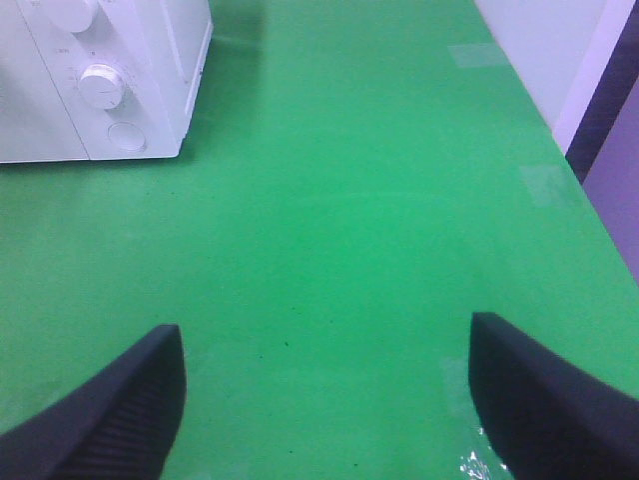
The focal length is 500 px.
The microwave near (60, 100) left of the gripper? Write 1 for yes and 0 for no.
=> 1
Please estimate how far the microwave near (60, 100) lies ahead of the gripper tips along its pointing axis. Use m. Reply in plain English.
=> Along the tool axis, the microwave near (60, 100) sits beyond the tool tip by 0.382m.
